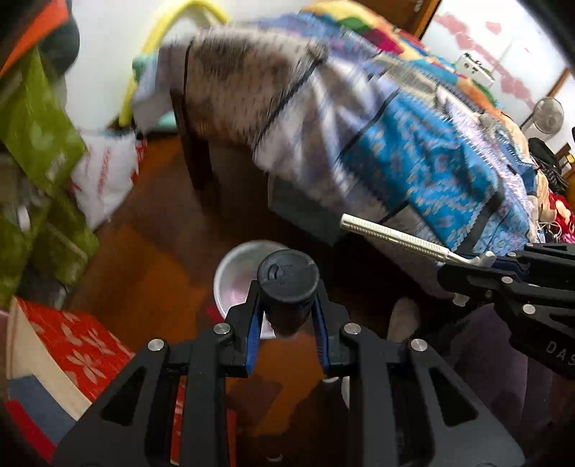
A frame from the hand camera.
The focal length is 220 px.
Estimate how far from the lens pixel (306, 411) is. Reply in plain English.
It's roughly 466 mm from the lens.

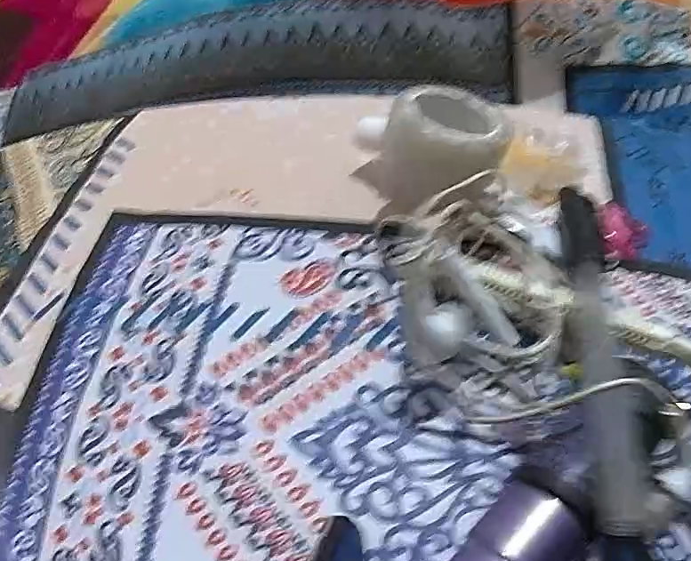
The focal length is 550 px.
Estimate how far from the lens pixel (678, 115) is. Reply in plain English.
It's roughly 273 mm from the lens.

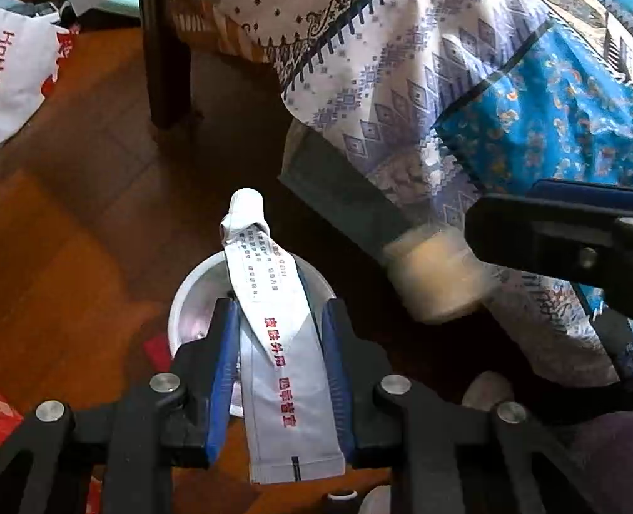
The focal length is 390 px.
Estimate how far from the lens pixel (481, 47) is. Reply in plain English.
It's roughly 245 mm from the lens.

